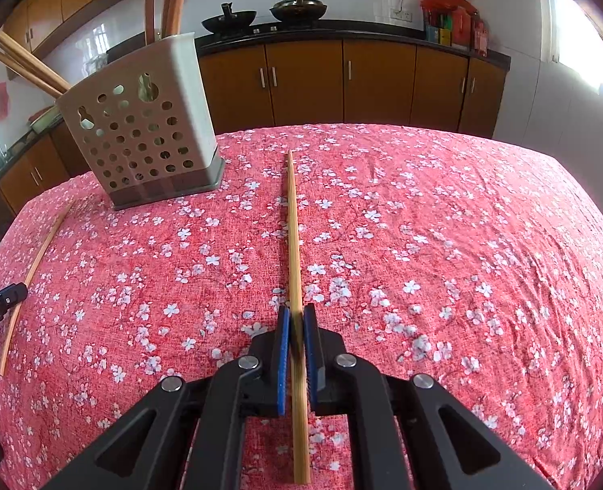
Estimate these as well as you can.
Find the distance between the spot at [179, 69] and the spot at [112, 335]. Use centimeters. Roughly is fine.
Approx. 19 centimeters

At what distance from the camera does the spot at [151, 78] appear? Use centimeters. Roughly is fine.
Approx. 13 centimeters

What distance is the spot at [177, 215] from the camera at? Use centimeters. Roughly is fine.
Approx. 20 centimeters

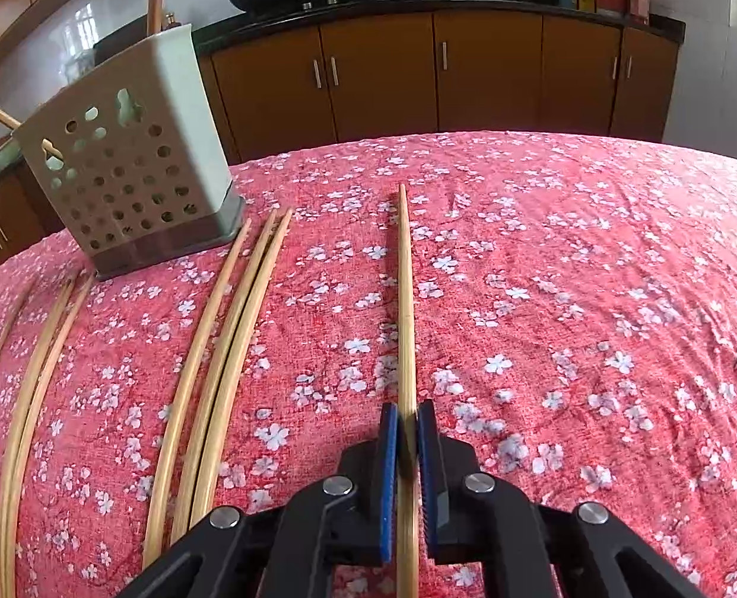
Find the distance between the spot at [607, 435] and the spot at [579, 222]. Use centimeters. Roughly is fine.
Approx. 14 centimeters

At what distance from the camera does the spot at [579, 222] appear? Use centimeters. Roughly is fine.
Approx. 20 centimeters

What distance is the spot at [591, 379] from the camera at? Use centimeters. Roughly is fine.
Approx. 13 centimeters

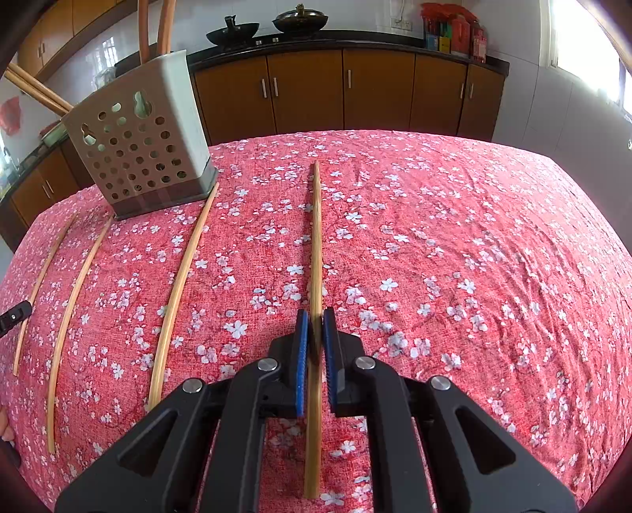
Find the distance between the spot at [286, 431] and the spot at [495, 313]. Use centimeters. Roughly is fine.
Approx. 14 centimeters

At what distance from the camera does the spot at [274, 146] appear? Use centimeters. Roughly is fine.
Approx. 28 centimeters

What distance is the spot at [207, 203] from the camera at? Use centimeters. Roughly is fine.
Approx. 20 centimeters

